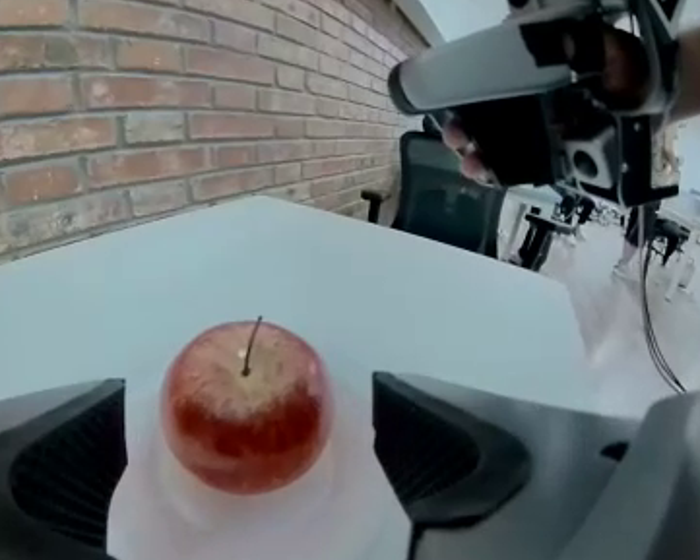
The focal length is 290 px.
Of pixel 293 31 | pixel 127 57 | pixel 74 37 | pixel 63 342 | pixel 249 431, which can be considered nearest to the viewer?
pixel 249 431

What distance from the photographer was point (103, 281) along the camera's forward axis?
0.241 m

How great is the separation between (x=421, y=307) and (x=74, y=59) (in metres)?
0.523

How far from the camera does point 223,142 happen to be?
1.565ft

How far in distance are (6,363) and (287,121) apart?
684 mm

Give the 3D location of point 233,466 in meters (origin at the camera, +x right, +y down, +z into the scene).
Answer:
(-0.040, 0.073, 0.097)

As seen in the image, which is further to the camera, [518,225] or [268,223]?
[518,225]

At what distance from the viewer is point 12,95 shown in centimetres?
14.9

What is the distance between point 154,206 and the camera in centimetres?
39.4

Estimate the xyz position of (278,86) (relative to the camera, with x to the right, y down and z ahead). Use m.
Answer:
(-0.137, -0.429, 0.550)

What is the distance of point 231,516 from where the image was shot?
0.368ft

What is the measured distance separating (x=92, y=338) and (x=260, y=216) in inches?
14.25

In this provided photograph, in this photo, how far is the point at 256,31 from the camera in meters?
0.442

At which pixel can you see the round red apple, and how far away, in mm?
(245,405), 100 mm

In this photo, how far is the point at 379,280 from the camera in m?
0.350

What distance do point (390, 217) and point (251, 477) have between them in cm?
132.1

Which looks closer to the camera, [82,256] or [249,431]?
[249,431]

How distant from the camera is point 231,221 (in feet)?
1.471
